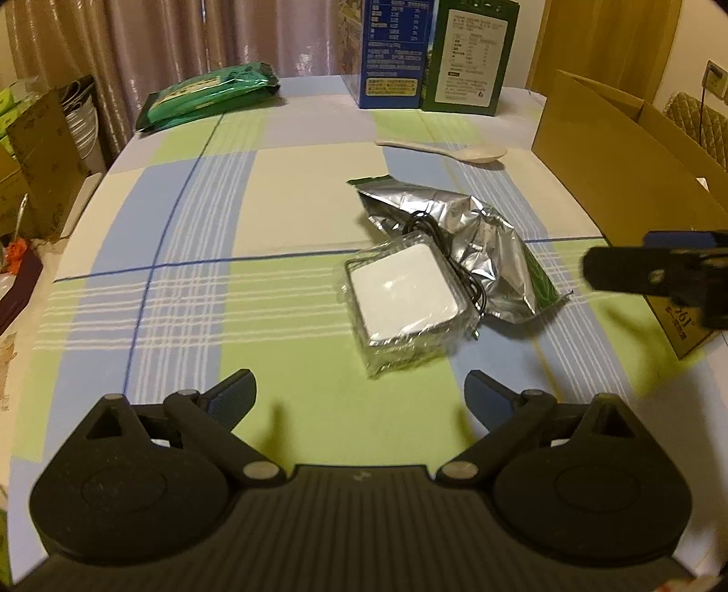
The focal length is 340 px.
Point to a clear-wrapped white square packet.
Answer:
(403, 298)

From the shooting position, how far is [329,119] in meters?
0.413

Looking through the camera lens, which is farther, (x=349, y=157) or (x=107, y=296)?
(x=349, y=157)

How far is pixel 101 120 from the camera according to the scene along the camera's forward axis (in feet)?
3.258

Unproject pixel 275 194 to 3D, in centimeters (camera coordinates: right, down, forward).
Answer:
(-8.3, -9.3, 30.9)

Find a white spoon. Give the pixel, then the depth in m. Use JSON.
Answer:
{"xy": [451, 150], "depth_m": 0.372}

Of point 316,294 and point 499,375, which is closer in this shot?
point 499,375

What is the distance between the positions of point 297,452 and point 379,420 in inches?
2.00

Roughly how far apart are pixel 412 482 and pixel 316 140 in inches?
15.48

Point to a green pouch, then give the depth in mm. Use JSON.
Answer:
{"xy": [209, 94], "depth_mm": 395}

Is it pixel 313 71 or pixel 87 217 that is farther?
pixel 313 71

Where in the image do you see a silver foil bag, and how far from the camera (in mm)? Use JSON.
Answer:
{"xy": [473, 246], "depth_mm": 238}

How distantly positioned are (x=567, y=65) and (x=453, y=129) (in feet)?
1.537

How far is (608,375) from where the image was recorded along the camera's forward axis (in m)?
0.206

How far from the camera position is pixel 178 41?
91.4 cm

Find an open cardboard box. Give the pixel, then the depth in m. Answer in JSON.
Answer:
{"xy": [614, 150], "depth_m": 0.258}

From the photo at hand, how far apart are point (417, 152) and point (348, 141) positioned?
83 mm

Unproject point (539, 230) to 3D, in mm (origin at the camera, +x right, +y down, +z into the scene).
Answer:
(177, -61, 302)

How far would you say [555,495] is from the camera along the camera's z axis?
0.154 ft

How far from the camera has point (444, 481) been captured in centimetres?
5.8

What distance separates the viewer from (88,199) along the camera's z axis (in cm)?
85.2

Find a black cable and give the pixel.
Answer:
(455, 269)

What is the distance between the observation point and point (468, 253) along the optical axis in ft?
0.776
